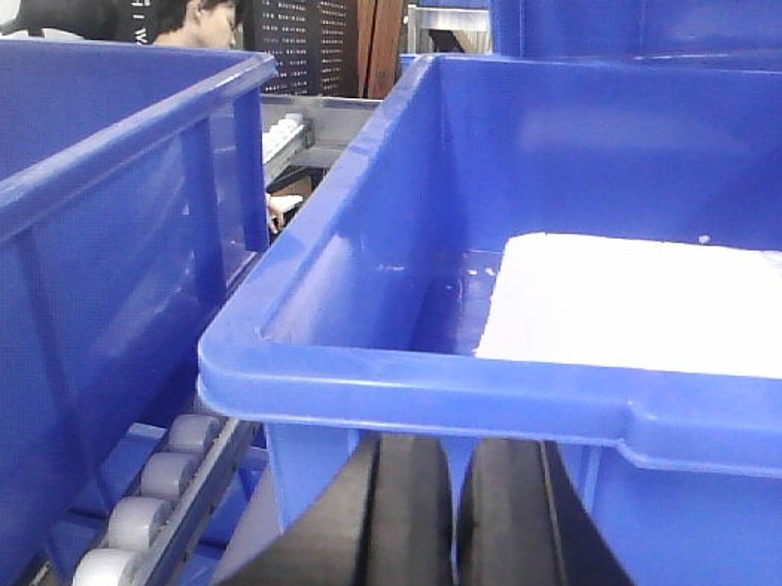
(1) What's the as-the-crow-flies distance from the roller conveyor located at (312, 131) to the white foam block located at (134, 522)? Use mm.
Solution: 763 millimetres
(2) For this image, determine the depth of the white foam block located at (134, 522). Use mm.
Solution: 374 millimetres
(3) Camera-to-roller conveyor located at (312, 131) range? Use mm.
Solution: 1040 millimetres
